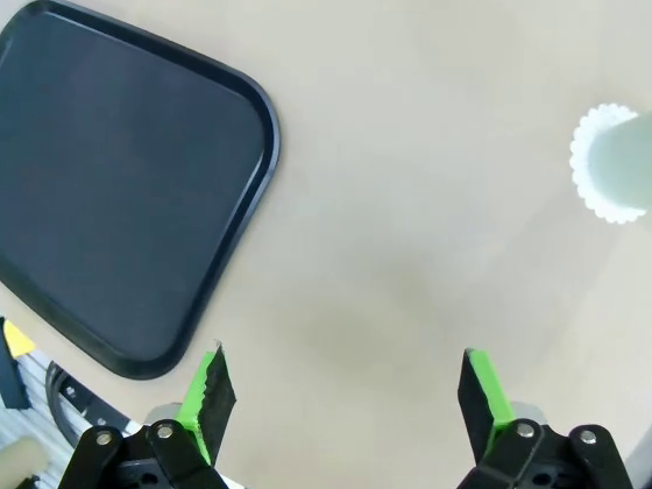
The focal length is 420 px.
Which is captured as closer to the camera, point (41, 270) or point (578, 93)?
point (578, 93)

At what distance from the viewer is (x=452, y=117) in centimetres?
28.8

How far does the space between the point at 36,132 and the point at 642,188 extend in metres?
0.478

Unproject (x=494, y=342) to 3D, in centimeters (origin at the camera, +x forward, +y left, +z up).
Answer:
(30.4, -13.0, -7.6)

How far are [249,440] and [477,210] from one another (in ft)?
0.859

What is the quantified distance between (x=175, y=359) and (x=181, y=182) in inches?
5.49

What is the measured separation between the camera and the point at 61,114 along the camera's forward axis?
30.7cm

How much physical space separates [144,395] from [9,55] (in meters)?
0.356

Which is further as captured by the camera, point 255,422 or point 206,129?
point 255,422

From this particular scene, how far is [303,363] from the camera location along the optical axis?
1.038 feet

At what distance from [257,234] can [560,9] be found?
0.306 meters

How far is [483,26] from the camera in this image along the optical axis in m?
0.278

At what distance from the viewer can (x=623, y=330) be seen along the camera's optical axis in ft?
0.965

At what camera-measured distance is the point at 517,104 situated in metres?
0.283

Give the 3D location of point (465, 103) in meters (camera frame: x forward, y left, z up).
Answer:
(0.286, -0.101, 0.104)

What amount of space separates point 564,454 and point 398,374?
23.5 centimetres

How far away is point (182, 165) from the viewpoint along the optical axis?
300mm

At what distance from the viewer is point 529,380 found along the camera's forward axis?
1.000 ft

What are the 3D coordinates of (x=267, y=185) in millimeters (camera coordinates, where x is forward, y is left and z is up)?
(302, 43, 42)

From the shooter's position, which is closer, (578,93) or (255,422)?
(578,93)

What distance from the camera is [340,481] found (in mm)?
327
